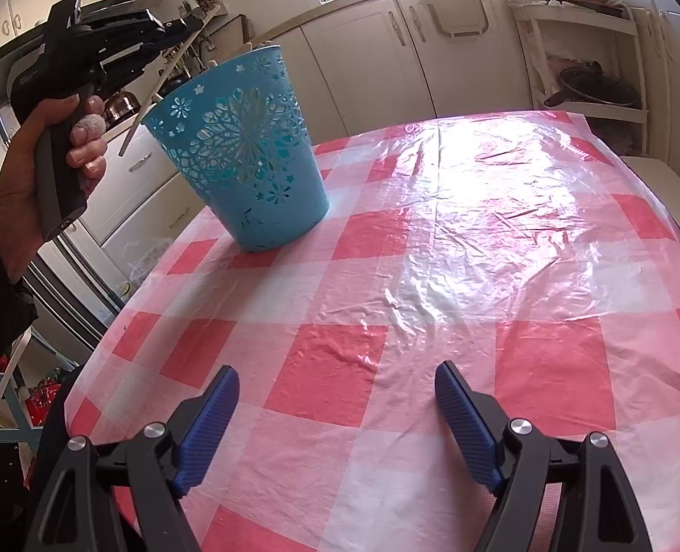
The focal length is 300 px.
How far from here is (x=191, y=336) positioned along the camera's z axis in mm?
210

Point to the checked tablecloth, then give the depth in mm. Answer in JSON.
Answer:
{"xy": [434, 268], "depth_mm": 172}

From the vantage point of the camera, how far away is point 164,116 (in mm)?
165

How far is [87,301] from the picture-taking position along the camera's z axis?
29.21 inches

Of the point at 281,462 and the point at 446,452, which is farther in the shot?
the point at 281,462

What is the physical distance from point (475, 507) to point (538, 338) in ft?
0.258

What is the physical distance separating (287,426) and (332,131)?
4.054 feet

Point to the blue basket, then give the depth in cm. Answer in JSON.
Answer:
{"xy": [245, 156], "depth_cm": 20.1}

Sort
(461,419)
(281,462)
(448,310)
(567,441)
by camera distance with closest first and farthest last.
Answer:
(567,441) → (461,419) → (281,462) → (448,310)

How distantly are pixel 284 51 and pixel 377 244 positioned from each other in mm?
1155

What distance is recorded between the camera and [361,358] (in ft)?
0.476

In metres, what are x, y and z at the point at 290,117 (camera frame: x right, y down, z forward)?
(-0.038, -0.127, 0.210)

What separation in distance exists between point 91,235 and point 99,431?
1.098m

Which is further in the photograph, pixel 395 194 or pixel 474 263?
pixel 395 194

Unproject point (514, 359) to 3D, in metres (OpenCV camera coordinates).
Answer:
(0.077, 0.036, 0.111)

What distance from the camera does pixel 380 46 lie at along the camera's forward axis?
81.7 centimetres

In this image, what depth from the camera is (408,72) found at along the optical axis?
86.4 cm

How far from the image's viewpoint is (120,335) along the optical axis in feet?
0.837

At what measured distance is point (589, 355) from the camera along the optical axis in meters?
0.093
